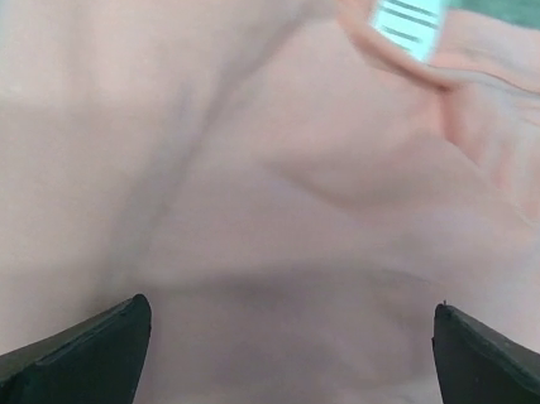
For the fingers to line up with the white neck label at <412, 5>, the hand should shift 4.5 centimeters right.
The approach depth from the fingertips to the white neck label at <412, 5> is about 11.8 centimeters.
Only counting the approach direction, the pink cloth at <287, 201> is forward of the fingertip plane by 4.6 centimeters.
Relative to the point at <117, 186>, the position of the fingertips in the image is lower.
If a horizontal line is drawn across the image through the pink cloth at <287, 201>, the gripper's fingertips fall below it.
